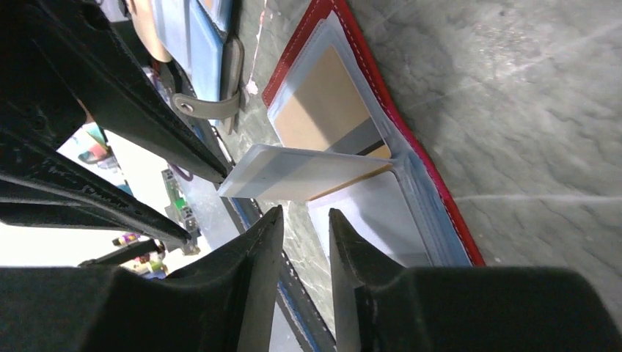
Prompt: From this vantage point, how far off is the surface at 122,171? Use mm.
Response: 2510mm from the camera.

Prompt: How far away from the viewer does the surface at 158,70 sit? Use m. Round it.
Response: Depth: 0.43m.

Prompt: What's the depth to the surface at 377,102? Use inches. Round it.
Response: 5in from the camera.

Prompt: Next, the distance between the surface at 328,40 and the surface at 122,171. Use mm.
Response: Approximately 2832mm.

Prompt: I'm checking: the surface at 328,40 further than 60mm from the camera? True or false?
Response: true

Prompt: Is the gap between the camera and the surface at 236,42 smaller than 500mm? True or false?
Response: true

